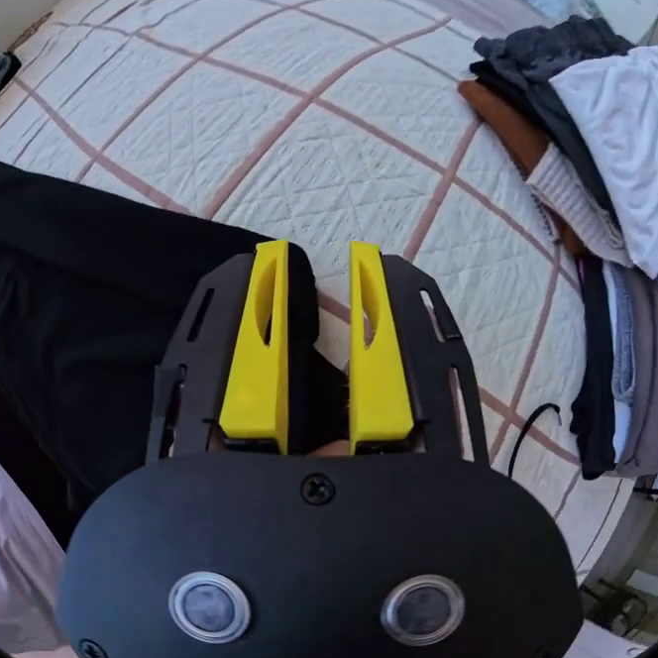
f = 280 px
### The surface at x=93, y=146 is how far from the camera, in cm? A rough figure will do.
approx. 20 centimetres

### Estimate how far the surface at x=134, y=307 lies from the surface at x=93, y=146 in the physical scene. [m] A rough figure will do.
approx. 0.22 metres

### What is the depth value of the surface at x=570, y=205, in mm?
approx. 211 millimetres

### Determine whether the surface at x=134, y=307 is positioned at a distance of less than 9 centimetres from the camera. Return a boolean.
false

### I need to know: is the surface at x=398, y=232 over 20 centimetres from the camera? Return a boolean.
true

